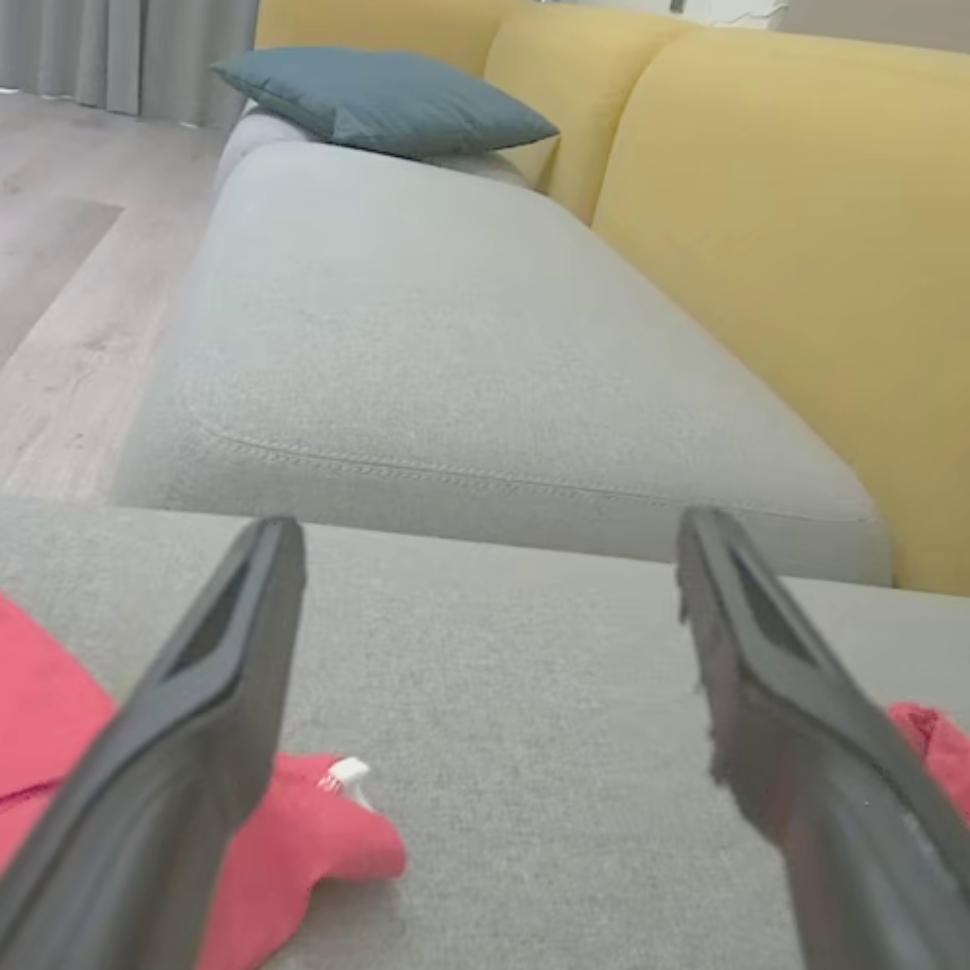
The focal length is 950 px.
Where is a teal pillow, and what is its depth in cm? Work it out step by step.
Location: (393, 103)
Edge pixels: (228, 82), (550, 123)
Apparent size = sqrt((550 - 228)^2 + (123 - 82)^2) = 325 px
Physical size ≈ 59.8 cm
Distance = focal length * physical size / apparent size = 950 * 59.8 / 325 = 174.8 cm
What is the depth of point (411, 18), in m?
2.648
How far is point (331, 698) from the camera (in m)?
0.323
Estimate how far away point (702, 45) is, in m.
1.391
